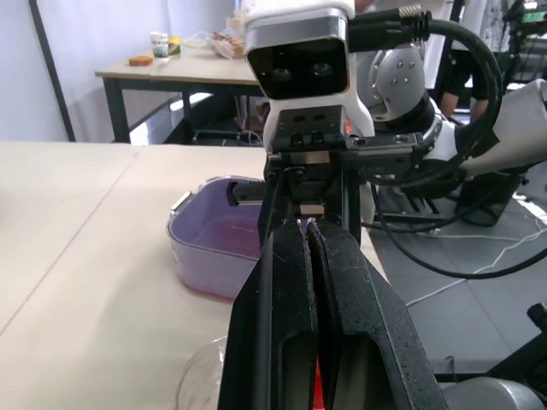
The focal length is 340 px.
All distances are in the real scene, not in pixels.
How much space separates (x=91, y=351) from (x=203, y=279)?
0.114 metres

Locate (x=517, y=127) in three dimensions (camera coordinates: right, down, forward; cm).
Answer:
(19.3, -6.1, 26.5)

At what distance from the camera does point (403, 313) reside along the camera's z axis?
62 mm

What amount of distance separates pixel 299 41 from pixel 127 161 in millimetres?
571

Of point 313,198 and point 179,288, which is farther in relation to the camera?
point 179,288

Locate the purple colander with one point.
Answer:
(223, 237)

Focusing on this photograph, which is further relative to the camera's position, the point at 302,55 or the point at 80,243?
the point at 80,243

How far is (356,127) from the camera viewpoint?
18.9 cm

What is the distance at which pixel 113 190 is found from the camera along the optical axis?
1.737 ft

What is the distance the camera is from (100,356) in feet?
0.953

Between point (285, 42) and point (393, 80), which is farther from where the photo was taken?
point (393, 80)

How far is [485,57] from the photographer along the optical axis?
5.45 inches

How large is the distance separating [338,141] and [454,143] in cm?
17.3

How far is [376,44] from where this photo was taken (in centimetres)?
13.6

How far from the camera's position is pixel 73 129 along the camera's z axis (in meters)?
1.087

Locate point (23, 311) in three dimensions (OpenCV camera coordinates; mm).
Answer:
(-248, 106, 328)

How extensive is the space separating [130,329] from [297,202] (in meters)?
0.240

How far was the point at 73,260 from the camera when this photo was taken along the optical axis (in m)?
0.391
